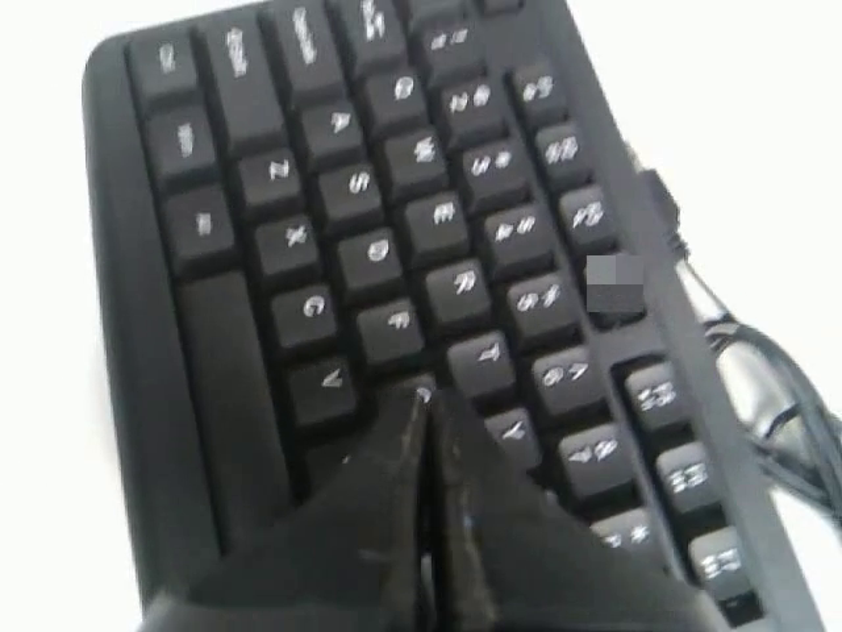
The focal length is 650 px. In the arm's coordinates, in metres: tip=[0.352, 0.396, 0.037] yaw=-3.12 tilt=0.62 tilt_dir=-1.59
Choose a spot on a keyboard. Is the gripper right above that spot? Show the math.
Keyboard: at (396, 173)
Going straight down, the gripper lands at: (421, 470)
Error right in the picture ≈ -0.007 m
Error up in the picture ≈ 0.074 m
Picture right, in the arm's axes = (cos(yaw), sin(yaw)) = (cos(-3.12), sin(-3.12)) = (-1.000, -0.022)
Picture up, in the arm's axes = (-sin(yaw), cos(yaw)) = (0.022, -1.000)
Move = error right × picture right + error up × picture up = -0.007 × (-1.000, -0.022) + 0.074 × (0.022, -1.000) = (0.009, -0.074) m
Target = tip + move = (0.352, 0.396) + (0.009, -0.074) = (0.361, 0.322) m
Length of the move = √(0.009² + (-0.074)²) = 0.075 m
Lined up (within 0.02 m)? 0.075 ≥ 0.02, so no
